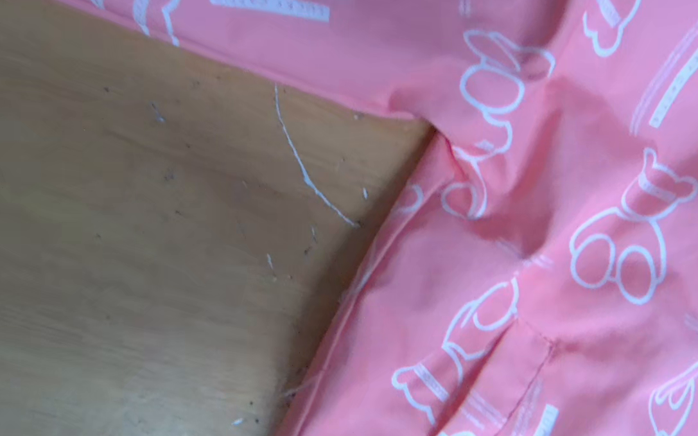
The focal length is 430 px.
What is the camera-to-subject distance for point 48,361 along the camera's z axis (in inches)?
6.16

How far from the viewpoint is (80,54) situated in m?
0.167

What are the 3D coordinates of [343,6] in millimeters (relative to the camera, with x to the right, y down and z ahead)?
(-2, -79, 176)

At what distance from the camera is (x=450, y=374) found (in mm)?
172

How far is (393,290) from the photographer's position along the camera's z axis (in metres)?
0.170

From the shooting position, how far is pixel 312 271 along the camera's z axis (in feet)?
0.578

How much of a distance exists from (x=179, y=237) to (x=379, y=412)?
100 millimetres

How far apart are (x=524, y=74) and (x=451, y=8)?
0.132 ft

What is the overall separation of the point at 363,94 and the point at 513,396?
130 millimetres

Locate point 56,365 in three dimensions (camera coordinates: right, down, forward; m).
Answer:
(-0.107, 0.051, 0.157)

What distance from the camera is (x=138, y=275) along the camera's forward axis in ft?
0.539

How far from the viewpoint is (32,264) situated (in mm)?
159

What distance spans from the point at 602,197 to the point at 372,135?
0.099m

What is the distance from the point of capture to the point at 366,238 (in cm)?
18.1

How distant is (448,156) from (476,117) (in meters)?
0.019

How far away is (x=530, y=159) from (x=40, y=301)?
0.642ft

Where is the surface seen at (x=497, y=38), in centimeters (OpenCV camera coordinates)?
(6.0, -6.7, 17.6)

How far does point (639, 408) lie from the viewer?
17.5 cm
